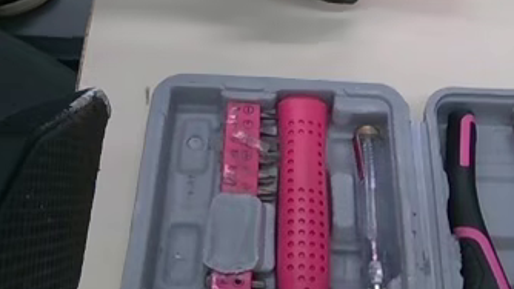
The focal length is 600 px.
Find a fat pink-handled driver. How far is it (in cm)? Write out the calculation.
Position in the image: (303, 212)
Opposite edges: (277, 265), (328, 265)
Apparent size = 328 - 277 = 51 px
Physical size ~ 2.0 cm
Depth = focal length * physical size / apparent size = 600 * 2.0 / 51 = 23.5 cm
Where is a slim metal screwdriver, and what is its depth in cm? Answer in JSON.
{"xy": [373, 220], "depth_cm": 25.4}
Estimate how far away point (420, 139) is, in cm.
27.0
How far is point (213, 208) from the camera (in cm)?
25.1
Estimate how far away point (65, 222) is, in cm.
8.1
